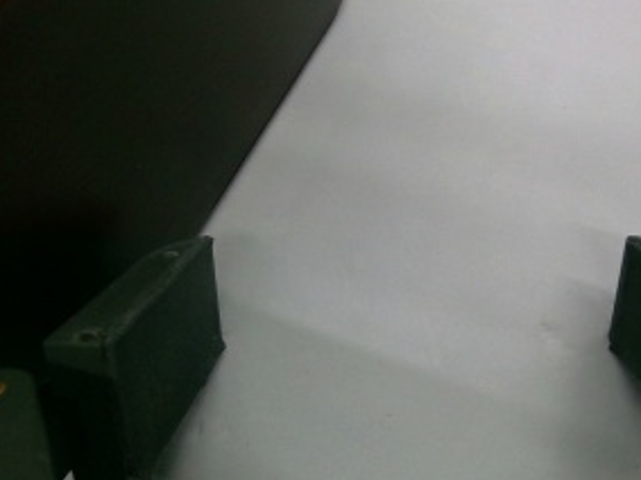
| the surface at <297, 429> compared to the surface at <352, 209>, nearer | The surface at <297, 429> |
| the surface at <259, 358> camera distance | 138 mm |
| camera distance the surface at <191, 211> minus the surface at <130, 12> | 38 mm |
| proximity winner the surface at <180, 109> vs the surface at <53, 123> | The surface at <53, 123> |
